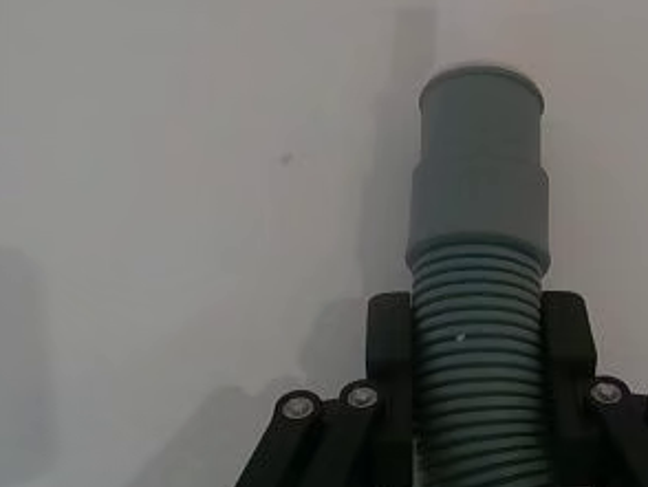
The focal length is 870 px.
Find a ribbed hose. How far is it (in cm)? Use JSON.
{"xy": [481, 406], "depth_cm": 15.0}
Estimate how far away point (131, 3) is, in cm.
17.2
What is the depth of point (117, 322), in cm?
14.8
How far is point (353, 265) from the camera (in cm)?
15.8
